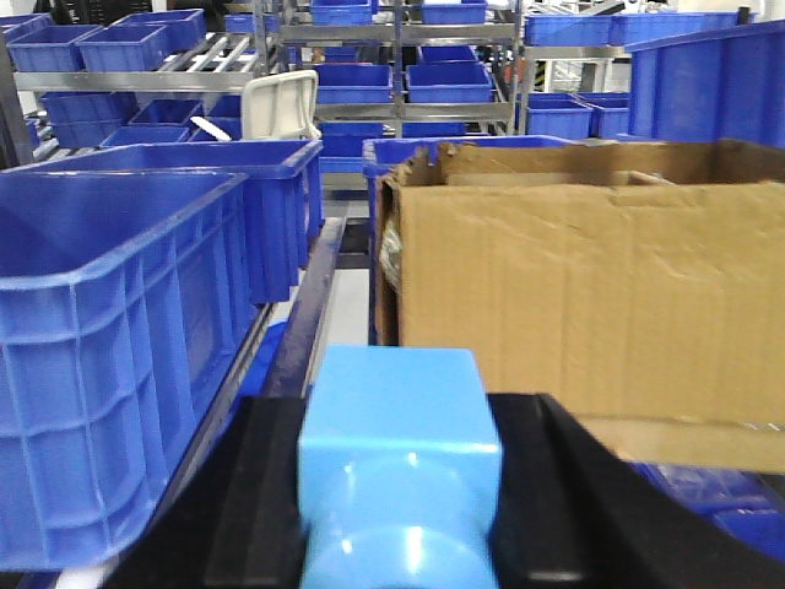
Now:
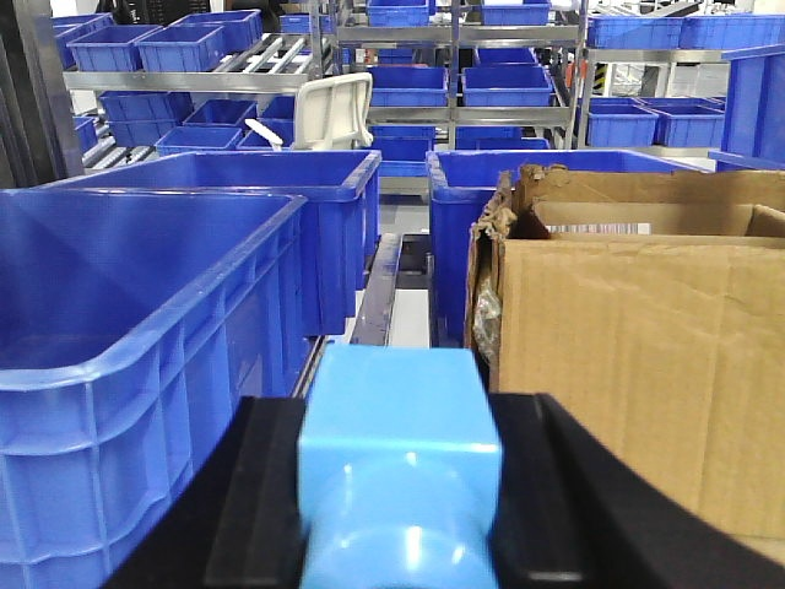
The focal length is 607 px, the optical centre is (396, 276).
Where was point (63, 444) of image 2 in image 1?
[52, 335]
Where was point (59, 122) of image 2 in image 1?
[11, 118]
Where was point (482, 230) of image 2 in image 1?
[384, 181]
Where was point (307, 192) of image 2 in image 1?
[249, 170]
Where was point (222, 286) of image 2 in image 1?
[172, 235]
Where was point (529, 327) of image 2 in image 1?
[423, 257]
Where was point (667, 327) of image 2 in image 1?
[527, 251]
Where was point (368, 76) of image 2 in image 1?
[313, 74]
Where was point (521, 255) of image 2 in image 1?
[414, 198]
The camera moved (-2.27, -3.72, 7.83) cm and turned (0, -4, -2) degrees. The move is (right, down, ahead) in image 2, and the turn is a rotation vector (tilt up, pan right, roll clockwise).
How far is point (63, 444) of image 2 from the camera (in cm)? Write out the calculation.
In image 1: (52, 335)
Lens distortion: small
Without the rotation = (52, 335) rotated by (0, 4, 2) degrees = (104, 322)
Disparity in y = 322 − 444 = -122 px
Pixels from centre = 322 − 276 = 46 px
Depth = (focal length × move down − pixels from centre × move ahead) / disparity = (607 × (-3.72) − 46 × 7.83) / (-122) = (-2258.04 − 360.18) / (-122) = -2618.22 / (-122) = 21.5 cm
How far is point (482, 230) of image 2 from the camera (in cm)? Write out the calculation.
In image 1: (384, 181)
Lens distortion: small
Without the rotation = (384, 181) rotated by (0, 4, 2) degrees = (430, 181)
Disparity in x = 430 − 482 = -52 px
Pixels from centre = 430 − 396 = 34 px
Depth = (focal length × move right − pixels from centre × move ahead) / disparity = (607 × (-2.27) − 34 × 7.83) / (-52) = (-1377.89 − 266.22) / (-52) = -1644.11 / (-52) = 31.6 cm
